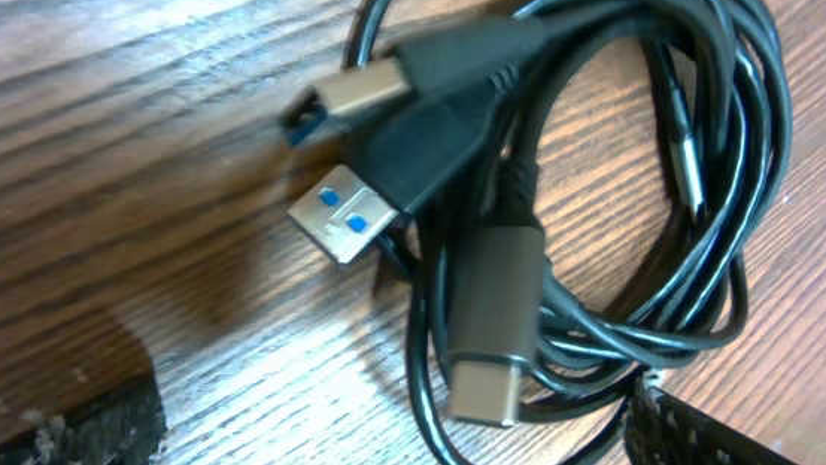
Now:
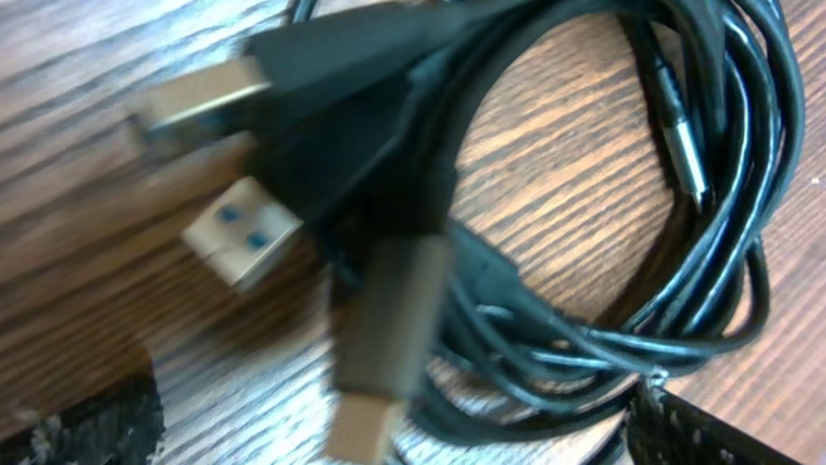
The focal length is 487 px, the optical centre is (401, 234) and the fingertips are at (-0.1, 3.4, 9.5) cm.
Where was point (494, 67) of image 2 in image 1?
[558, 79]
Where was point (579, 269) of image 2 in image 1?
[589, 267]
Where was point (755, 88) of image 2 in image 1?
[753, 114]
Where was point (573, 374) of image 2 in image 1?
[584, 363]
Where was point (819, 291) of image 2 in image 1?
[781, 299]
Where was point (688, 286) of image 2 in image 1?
[682, 287]
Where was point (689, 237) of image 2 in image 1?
[683, 244]
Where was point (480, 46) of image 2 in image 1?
[542, 60]
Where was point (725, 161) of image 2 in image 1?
[720, 177]
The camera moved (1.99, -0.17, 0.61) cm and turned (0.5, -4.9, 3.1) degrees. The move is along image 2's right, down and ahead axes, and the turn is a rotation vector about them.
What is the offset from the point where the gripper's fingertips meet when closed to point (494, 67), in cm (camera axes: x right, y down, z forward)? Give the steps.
Match in image 1: (558, 79)
Lens distortion: small
With the camera's turn undone = (558, 79) rotated by (-0.5, 4.9, -3.1) degrees = (596, 69)
Shift in x = 596 - 494 = 102 px
Pixels from centre = 596 - 401 = 195 px
Depth = (focal length * move right - pixels from centre * move ahead) / shift = (487 * 1.99 - 195 * 0.61) / 102 = (969.13 - 118.95) / 102 = 850.18 / 102 = 8.3 cm
Right of the camera = (x - centre x) * depth / focal length = (494 - 401) * 8.3 / 487 = 1.6 cm
Down from the camera = (y - centre y) * depth / focal length = (67 - 234) * 8.3 / 487 = -2.8 cm
From the fingertips = (right, down, depth) - fingertips = (1.6, -2.8, 8.3) - (-0.1, 3.4, 9.5) = (1.7, -6.2, -1.2) cm
Would the fingertips close on that exact spot? no
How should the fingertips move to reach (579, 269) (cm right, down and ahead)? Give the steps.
Match in image 1: (589, 267)
Lens distortion: small
With the camera's turn undone = (589, 267) rotated by (-0.5, 4.9, -3.1) degrees = (640, 261)
Shift in x = 640 - 579 = 61 px
Pixels from centre = 640 - 401 = 239 px
Depth = (focal length * move right - pixels from centre * move ahead) / shift = (487 * 1.99 - 239 * 0.61) / 61 = (969.13 - 145.79) / 61 = 823.34 / 61 = 13.5 cm
Right of the camera = (x - centre x) * depth / focal length = (579 - 401) * 13.5 / 487 = 4.9 cm
Down from the camera = (y - centre y) * depth / focal length = (269 - 234) * 13.5 / 487 = 1.0 cm
From the fingertips = (right, down, depth) - fingertips = (4.9, 1.0, 13.5) - (-0.1, 3.4, 9.5) = (5.0, -2.4, 4.0) cm
Would the fingertips close on that exact spot? no
